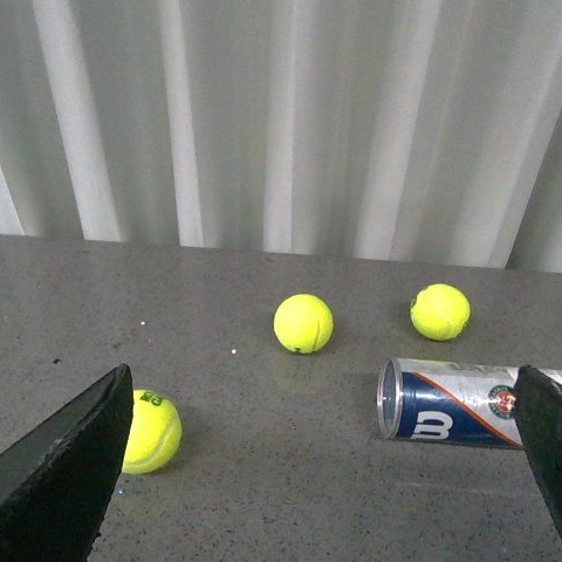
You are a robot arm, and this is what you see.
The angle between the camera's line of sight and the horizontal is 30 degrees.
